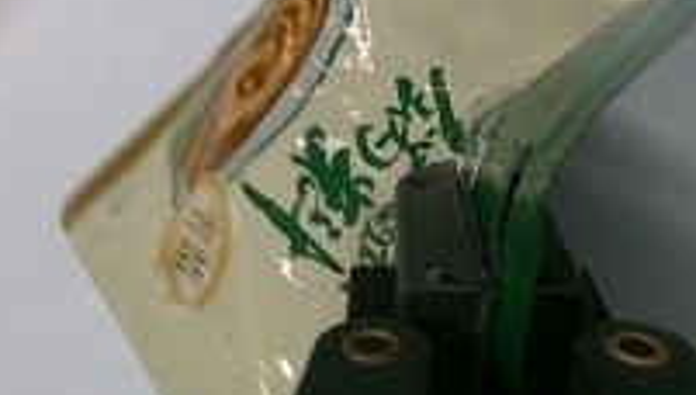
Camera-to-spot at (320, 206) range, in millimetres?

about 158 millimetres

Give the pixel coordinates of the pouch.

(323, 119)

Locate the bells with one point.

I can't tell, because I don't see any bells.

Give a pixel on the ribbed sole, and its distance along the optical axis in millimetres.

I can't see the ribbed sole here.

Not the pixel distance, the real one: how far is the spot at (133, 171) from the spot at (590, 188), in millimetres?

about 109 millimetres

